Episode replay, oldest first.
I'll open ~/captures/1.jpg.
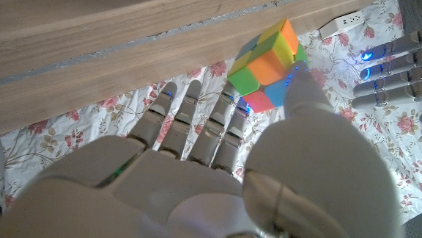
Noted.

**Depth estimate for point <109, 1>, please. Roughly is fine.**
about 7 inches

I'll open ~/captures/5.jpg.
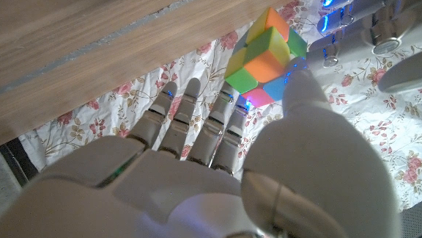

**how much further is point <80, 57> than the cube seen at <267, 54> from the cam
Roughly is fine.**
about 6 inches

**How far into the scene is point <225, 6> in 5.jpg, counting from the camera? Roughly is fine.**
about 14 inches

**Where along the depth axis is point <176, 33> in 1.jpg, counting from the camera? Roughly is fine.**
about 12 inches

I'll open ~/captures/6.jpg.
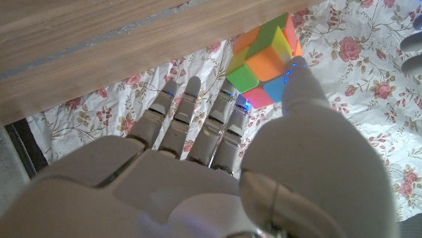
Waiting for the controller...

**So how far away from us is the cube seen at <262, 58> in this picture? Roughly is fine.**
about 5 inches

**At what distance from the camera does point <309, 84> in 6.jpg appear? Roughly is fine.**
about 3 inches

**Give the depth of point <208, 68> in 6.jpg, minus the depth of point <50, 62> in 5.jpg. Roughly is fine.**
12 inches

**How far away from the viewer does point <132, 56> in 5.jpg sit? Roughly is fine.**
about 14 inches

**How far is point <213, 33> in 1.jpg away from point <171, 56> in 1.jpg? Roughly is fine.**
about 4 inches

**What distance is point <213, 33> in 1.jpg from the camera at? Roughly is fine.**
about 14 inches

